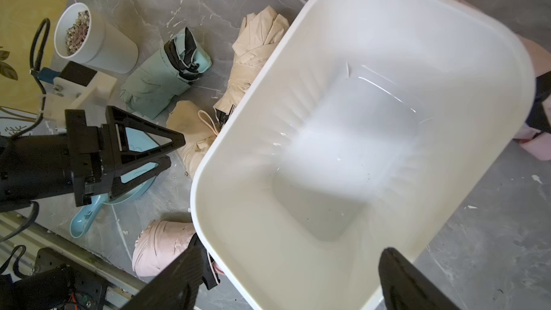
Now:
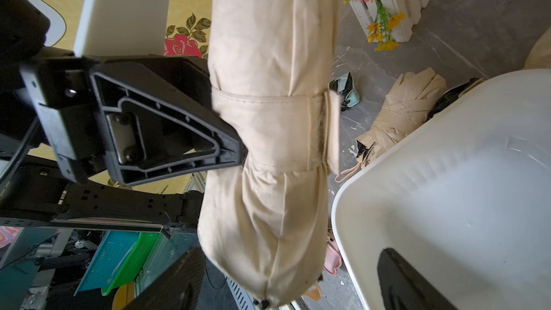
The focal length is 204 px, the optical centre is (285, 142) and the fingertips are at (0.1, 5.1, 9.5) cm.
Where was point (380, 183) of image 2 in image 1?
[248, 148]
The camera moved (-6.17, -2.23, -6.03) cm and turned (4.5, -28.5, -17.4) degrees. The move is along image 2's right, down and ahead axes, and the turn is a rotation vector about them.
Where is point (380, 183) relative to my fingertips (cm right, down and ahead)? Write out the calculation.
Same point in image 1: (248, 148)
Lens distortion: small
Without the rotation = (248, 148) rotated by (-4.5, 28.5, 17.4) degrees = (348, 169)
Disparity in x = 348 − 380 = -32 px
Pixels from centre = 348 − 285 = 63 px
Depth = (focal length × move right − pixels from centre × move ahead) / disparity = (204 × (-6.17) − 63 × (-6.03)) / (-32) = (-1258.68 − (-379.89)) / (-32) = -878.79 / (-32) = 27.5 cm
Right of the camera ≈ 12.7 cm
Down from the camera ≈ 5.2 cm
From the fingertips = (right, down, depth) − fingertips = (12.7, 5.2, 27.5) − (0.1, 5.1, 9.5) = (12.6, 0.1, 18.0) cm
Between the fingers? no
